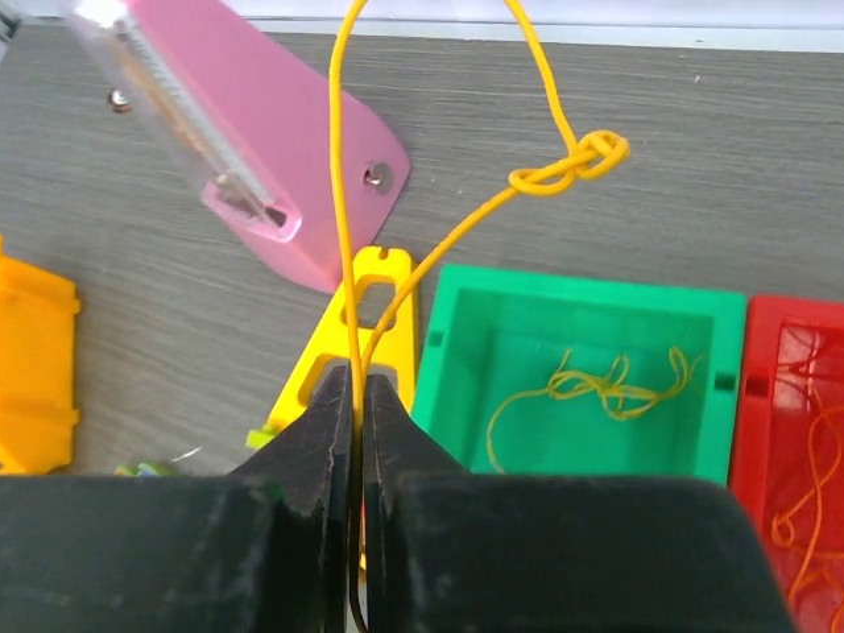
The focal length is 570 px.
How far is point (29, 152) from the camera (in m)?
0.536
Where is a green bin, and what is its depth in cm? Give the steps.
Location: (587, 294)
Edges: (420, 364), (736, 395)
Span in the image = sqrt((736 - 420)**2 + (395 - 364)**2) = 318 px
Actual span ~ 12.0 cm
Distance = focal length * actual span / span in the image = 570 * 12.0 / 318 = 21.5 cm
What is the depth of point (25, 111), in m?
0.558
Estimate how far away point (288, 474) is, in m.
0.081
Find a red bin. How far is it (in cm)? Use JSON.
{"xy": [830, 315], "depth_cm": 19.9}
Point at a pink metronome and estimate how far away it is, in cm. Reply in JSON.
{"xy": [257, 132], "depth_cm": 27.1}
